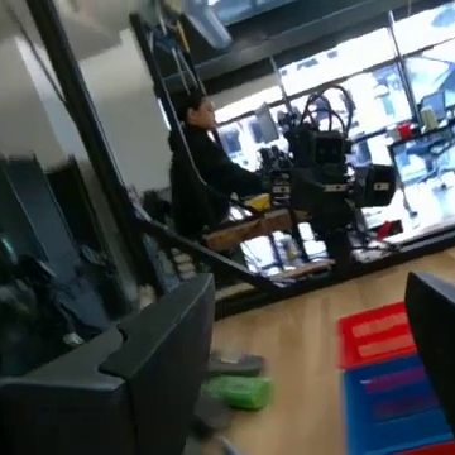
**Homework: in the wrist camera image, how far above or below the gripper axis is the green bottle located at 244,392 in meters? Round it. Use signs: + is down.**
0.29

**Need the left-right offset of the green bottle located at 244,392 wrt the fingertips. [meters] Round it. Count right as positive.**
-0.05

**What is the remaining forward travel for the fingers to reach the green bottle located at 244,392 in meters? Round it.**
0.28

